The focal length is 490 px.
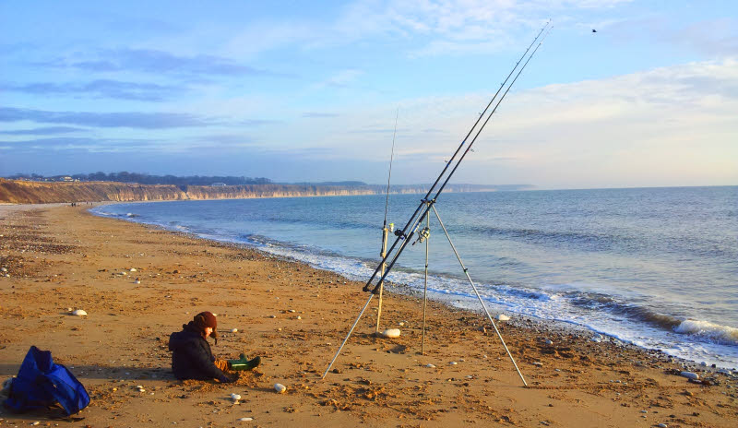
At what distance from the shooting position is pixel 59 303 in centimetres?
873

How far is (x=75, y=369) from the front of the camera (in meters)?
5.49

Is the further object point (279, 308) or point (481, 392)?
point (279, 308)

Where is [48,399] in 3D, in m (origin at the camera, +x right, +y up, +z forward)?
(-2.74, -1.59, 4.19)

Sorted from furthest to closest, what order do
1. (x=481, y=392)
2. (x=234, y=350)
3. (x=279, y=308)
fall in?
(x=279, y=308) > (x=234, y=350) > (x=481, y=392)

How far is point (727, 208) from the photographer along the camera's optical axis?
51.8m

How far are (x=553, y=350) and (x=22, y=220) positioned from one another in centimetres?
3829

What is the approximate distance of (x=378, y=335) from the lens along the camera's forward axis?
766 cm

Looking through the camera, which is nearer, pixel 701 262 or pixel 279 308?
pixel 279 308

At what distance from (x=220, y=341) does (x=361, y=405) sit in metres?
2.92

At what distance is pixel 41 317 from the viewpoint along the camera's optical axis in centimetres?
765

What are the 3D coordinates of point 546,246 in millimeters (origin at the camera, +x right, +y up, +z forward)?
(8303, -1531, 22906)

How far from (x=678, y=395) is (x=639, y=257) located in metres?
14.5

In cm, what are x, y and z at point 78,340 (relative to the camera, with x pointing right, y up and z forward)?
(-390, -171, 659)

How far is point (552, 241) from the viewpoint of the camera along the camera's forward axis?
2522 centimetres

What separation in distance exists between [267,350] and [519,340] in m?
4.11

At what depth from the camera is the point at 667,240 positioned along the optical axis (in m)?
24.2

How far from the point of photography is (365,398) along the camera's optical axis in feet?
16.5

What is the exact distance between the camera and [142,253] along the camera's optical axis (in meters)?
17.8

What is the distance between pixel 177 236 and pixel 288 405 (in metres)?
24.2

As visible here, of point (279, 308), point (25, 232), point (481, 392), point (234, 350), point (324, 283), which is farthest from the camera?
point (25, 232)

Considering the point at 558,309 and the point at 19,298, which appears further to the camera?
the point at 558,309

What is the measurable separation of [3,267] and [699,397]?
1469 cm
